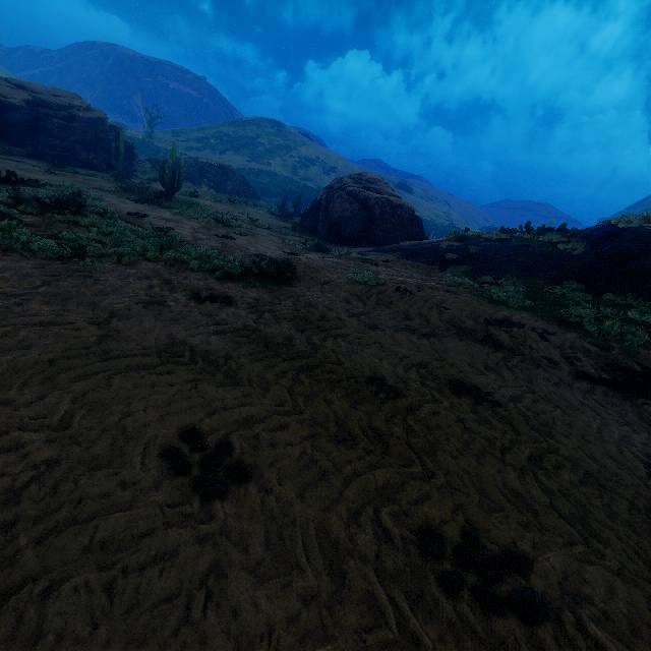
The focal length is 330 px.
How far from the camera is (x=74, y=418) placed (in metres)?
2.62

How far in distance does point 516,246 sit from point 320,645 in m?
13.0

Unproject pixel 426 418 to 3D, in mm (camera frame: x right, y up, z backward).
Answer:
(1194, -1098, -3840)

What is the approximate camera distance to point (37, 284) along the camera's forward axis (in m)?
4.73

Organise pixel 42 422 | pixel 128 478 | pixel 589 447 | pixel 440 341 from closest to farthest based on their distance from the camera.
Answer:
pixel 128 478 → pixel 42 422 → pixel 589 447 → pixel 440 341

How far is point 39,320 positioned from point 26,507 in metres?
2.76

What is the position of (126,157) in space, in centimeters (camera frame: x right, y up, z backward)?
(-1814, 1535, -2969)

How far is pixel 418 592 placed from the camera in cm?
206

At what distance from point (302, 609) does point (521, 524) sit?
6.64ft

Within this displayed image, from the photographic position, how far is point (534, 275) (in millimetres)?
10273

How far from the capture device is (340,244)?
65.2ft

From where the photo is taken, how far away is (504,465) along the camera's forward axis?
3420 millimetres

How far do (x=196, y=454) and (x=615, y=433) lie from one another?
5.40 meters

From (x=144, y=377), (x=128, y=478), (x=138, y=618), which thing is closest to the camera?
(x=138, y=618)

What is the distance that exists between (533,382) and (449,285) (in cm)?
428

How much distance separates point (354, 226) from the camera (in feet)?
60.6

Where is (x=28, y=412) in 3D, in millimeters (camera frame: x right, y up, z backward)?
(-2354, -690, -2584)

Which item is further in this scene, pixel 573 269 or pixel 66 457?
pixel 573 269

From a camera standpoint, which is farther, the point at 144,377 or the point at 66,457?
the point at 144,377

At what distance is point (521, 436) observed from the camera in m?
3.97

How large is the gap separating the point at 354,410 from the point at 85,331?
10.9 feet

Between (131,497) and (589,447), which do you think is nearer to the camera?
(131,497)

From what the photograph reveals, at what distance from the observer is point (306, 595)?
6.18 ft
